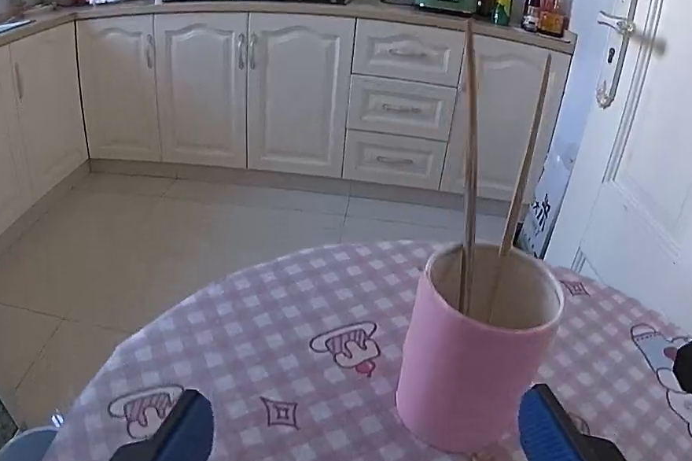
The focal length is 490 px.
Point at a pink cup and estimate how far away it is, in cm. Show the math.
Pixel: (465, 375)
Endpoints: (407, 333), (540, 364)
Size in pixels = √((540 − 407)² + (364 − 333)²) = 137 px
Real size ≈ 7.5 cm
Depth = focal length × real size ÷ size in pixels = 490 × 7.5 ÷ 137 = 26.8 cm
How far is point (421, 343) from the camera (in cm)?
26.1
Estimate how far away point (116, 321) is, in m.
1.277
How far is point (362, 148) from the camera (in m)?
1.878
